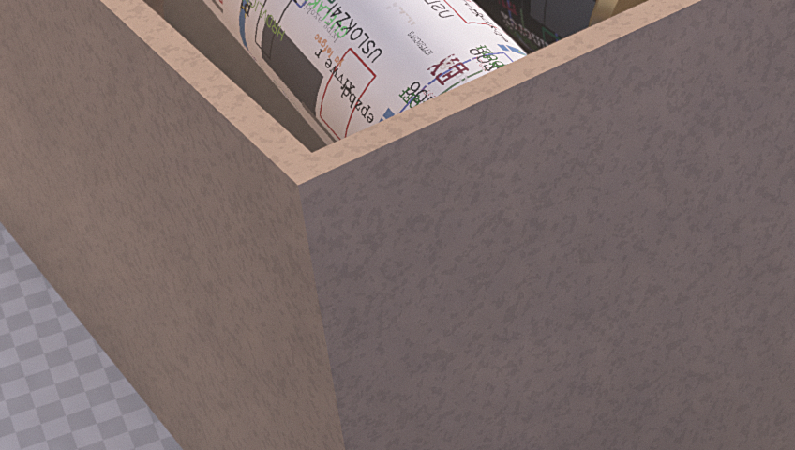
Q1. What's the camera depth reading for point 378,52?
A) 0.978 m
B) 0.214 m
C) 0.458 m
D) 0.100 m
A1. C) 0.458 m

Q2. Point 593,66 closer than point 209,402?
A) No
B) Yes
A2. B) Yes

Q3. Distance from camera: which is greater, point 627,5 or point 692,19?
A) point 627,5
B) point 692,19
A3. A) point 627,5

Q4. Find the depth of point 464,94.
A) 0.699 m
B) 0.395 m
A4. B) 0.395 m

